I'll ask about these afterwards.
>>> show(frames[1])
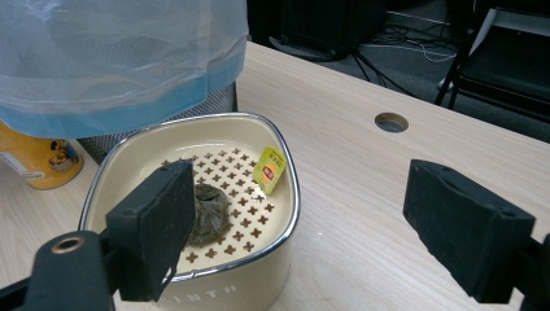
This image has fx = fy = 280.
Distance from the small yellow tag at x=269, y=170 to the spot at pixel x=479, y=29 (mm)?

~1035 millimeters.

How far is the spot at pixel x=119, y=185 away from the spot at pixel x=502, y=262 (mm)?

~236 millimeters.

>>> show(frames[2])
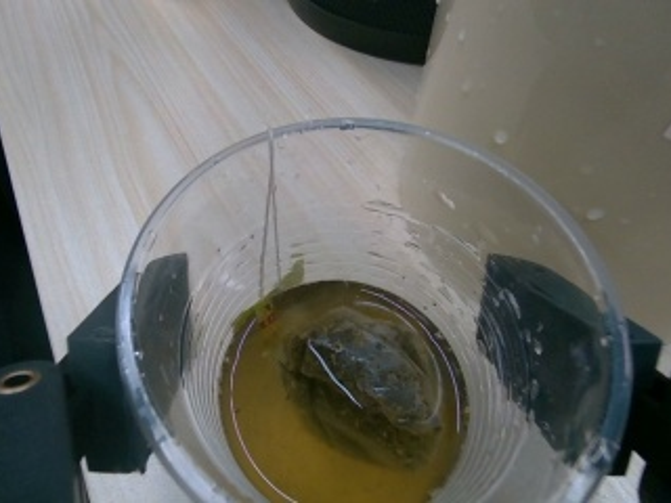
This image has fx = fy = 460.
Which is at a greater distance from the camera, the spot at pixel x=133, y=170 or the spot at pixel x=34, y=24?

The spot at pixel x=34, y=24.

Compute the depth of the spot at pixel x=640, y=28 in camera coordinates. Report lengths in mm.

~82 millimeters.

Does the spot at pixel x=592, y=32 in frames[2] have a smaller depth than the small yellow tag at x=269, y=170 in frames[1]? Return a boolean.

True

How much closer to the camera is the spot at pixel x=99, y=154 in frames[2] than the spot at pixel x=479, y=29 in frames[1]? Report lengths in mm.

692 millimeters.

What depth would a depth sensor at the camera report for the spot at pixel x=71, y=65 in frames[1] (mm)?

~183 millimeters.

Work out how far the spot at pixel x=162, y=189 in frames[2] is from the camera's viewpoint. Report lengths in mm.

~195 millimeters.

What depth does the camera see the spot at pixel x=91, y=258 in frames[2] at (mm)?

~173 millimeters.

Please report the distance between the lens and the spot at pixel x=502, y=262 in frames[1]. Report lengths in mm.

~63 millimeters.

